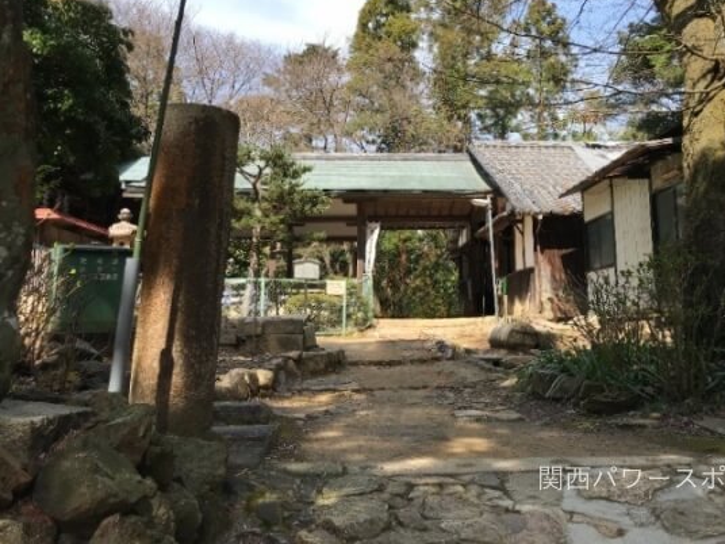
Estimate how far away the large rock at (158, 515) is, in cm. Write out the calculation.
Opposite edges: (139, 504), (174, 536)
Physical span: about 16.8 cm
Apparent span = sqrt((174 - 139)^2 + (536 - 504)^2) = 47 px
Focal length: about 680 px
Distance from the camera = focal length * physical span / apparent span = 680 * 16.8 / 47 = 243.1 cm
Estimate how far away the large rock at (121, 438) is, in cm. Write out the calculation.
Opposite edges: (86, 430), (141, 462)
Physical span: about 24.0 cm
Apparent span = sqrt((141 - 86)^2 + (462 - 430)^2) = 64 px
Distance from the camera = focal length * physical span / apparent span = 680 * 24.0 / 64 = 255.0 cm
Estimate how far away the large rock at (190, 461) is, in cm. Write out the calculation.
Opposite edges: (160, 443), (224, 443)
Physical span: about 29.3 cm
Apparent span = 224 - 160 = 64 px
Distance from the camera = focal length * physical span / apparent span = 680 * 29.3 / 64 = 311.3 cm
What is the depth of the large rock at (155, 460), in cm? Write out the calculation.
Opposite edges: (144, 454), (173, 479)
Physical span: about 15.3 cm
Apparent span = sqrt((173 - 144)^2 + (479 - 454)^2) = 38 px
Distance from the camera = focal length * physical span / apparent span = 680 * 15.3 / 38 = 273.8 cm
